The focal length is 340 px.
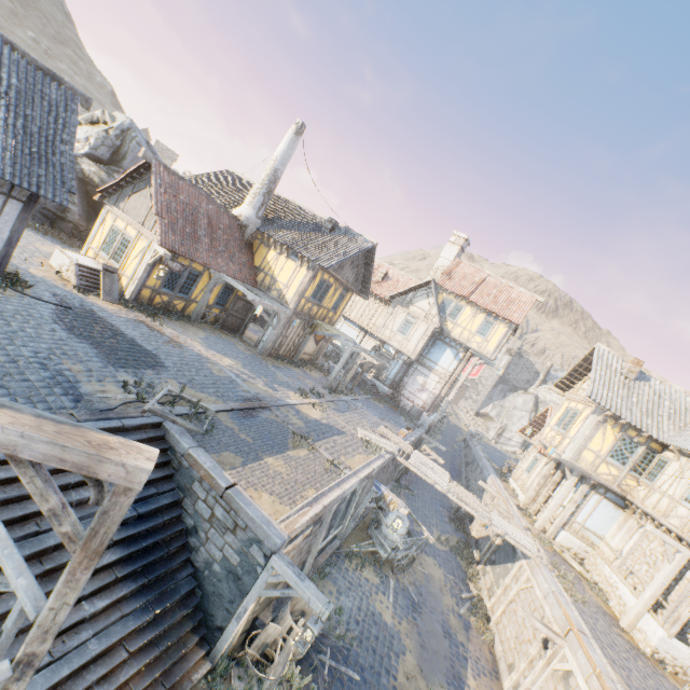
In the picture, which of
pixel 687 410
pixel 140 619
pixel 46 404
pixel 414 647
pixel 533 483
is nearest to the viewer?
pixel 140 619

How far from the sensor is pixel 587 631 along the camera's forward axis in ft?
35.4

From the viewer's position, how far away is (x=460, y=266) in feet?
92.3

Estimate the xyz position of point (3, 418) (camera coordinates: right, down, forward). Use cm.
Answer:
(-218, 47, 221)

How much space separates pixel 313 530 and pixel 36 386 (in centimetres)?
760

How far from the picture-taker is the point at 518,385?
59781mm

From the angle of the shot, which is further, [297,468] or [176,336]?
[176,336]

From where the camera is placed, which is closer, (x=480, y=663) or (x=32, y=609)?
(x=32, y=609)

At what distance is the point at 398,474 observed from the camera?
2281cm

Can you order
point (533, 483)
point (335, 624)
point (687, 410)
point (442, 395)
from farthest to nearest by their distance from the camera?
1. point (442, 395)
2. point (533, 483)
3. point (687, 410)
4. point (335, 624)

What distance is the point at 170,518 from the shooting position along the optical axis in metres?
7.71

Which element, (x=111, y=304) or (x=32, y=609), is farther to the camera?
(x=111, y=304)

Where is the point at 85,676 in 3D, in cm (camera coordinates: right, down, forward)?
(-411, 525, 546)

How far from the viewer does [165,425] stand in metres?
8.47

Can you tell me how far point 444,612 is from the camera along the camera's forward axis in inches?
524

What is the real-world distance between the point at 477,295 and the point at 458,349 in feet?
14.1

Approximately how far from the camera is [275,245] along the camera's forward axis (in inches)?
772

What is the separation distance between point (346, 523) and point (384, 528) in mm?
1787

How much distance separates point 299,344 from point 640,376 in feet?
60.6

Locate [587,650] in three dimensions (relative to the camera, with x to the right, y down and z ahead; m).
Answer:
(6.77, 8.55, 9.65)

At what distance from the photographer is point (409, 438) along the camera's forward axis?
20656mm

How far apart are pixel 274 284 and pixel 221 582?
14.9m

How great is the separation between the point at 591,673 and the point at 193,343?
1658 cm
